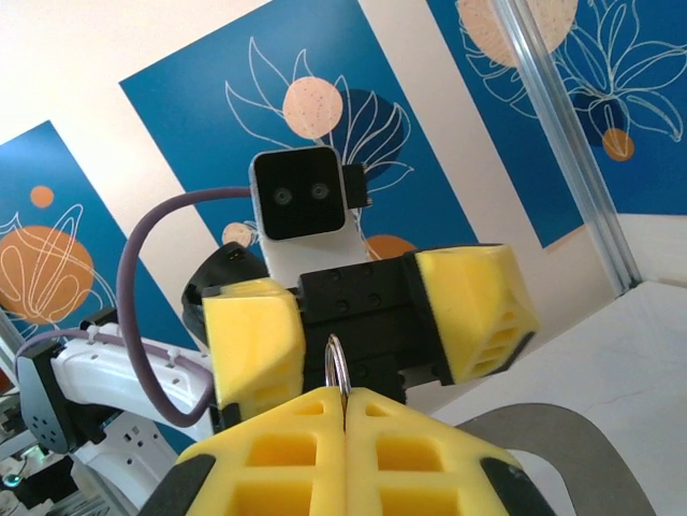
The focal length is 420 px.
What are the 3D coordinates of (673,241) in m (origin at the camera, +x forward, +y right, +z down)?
(0.696, 0.554, -0.028)

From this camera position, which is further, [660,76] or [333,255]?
[660,76]

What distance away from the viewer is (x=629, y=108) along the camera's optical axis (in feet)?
2.105

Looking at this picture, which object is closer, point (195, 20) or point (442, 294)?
point (442, 294)

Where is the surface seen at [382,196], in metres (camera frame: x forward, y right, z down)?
(0.753, 0.074, -0.110)

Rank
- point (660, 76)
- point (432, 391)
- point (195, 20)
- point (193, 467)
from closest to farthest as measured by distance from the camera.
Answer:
1. point (193, 467)
2. point (660, 76)
3. point (195, 20)
4. point (432, 391)

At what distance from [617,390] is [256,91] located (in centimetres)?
71.0

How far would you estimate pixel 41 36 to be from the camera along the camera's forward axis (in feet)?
2.120

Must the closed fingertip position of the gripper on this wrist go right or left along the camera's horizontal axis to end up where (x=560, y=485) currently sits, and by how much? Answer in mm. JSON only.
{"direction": "right", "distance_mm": 258}

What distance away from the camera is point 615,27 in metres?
0.595

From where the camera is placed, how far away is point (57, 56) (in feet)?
2.141

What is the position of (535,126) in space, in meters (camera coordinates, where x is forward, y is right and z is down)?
(0.777, 0.359, -0.244)

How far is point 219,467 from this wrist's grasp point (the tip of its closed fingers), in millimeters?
38

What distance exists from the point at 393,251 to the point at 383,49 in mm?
349

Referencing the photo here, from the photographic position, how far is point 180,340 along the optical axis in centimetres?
73.5

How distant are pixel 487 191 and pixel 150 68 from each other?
616 millimetres

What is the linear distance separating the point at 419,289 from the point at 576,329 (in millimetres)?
691

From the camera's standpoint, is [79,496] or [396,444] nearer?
[396,444]

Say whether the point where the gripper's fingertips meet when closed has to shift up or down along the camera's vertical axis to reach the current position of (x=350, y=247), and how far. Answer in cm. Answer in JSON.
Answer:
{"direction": "up", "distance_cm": 3.9}

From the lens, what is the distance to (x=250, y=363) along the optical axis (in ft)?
0.389

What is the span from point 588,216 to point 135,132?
0.829 m

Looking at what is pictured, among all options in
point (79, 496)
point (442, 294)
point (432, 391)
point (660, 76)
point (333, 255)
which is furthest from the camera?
point (79, 496)

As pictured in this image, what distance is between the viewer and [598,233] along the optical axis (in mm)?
808

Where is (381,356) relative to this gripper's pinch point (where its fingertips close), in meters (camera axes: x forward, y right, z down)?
(0.097, 0.017, 0.011)

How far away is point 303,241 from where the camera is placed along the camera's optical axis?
8.12 inches

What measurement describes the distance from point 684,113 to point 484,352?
2.086 ft

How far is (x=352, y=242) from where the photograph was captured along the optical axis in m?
0.213
